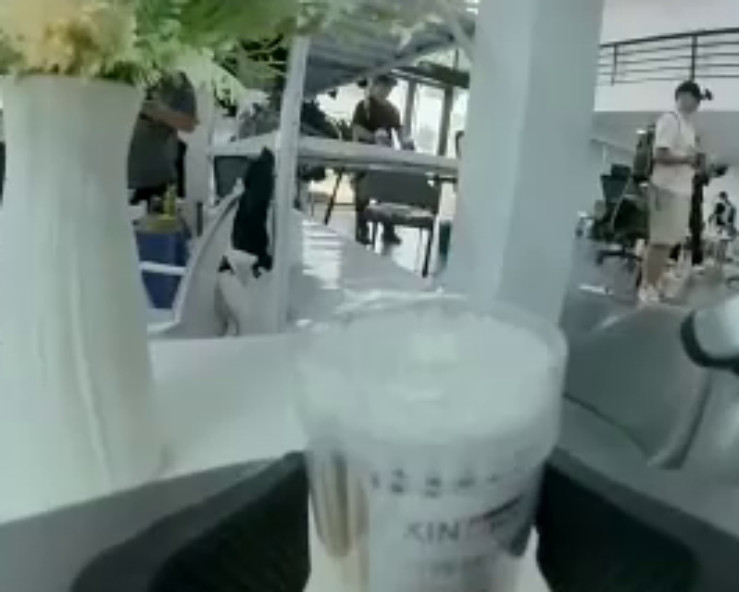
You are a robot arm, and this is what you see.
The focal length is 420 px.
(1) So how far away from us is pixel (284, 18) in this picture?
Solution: 0.186 m
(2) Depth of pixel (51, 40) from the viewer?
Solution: 0.124 m
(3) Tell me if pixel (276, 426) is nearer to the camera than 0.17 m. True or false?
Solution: False
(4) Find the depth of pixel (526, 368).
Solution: 0.076 m
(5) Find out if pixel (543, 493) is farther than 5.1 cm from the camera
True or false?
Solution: True
